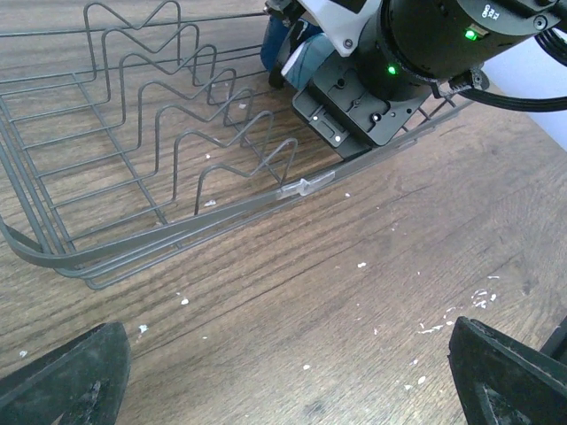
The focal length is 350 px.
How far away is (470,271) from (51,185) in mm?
395

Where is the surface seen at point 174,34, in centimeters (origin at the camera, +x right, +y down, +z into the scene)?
(-13.4, -21.6, 40.9)

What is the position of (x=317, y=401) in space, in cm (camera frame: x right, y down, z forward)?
(2.2, 13.4, 24.8)

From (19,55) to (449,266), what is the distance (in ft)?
1.54

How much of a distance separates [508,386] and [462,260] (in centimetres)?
32.4

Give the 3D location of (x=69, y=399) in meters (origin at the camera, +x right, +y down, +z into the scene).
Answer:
(-0.045, 0.038, 0.070)

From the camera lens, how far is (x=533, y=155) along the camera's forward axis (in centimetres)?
51.8

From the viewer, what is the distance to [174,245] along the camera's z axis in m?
0.28

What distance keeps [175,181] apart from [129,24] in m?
0.23

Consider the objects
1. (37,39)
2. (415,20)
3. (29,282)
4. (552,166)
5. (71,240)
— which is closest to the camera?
(415,20)

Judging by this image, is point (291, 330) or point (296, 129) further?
point (296, 129)

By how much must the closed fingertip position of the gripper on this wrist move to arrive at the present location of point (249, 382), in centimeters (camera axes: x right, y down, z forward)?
(-2.7, 8.2, 14.6)

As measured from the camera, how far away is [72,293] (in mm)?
236

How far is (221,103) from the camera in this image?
0.38m

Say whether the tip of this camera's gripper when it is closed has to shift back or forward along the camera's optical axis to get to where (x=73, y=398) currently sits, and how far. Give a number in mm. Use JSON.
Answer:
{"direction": "back", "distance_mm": 23}

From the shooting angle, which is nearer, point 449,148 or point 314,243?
point 314,243

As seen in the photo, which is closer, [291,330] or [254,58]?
[291,330]

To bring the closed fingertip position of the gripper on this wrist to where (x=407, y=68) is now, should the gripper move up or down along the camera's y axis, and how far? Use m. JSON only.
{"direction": "up", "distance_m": 0.111}

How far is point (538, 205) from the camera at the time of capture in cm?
45.4

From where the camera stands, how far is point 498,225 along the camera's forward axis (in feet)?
1.34

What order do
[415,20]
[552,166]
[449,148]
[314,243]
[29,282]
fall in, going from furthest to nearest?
1. [552,166]
2. [449,148]
3. [314,243]
4. [29,282]
5. [415,20]

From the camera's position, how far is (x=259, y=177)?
0.34m

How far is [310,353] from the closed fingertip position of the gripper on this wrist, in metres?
0.18

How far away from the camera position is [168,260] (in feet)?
0.88

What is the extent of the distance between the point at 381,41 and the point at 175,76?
10.66 inches

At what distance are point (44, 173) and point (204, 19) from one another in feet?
0.97

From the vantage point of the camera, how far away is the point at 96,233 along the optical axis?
0.26 metres
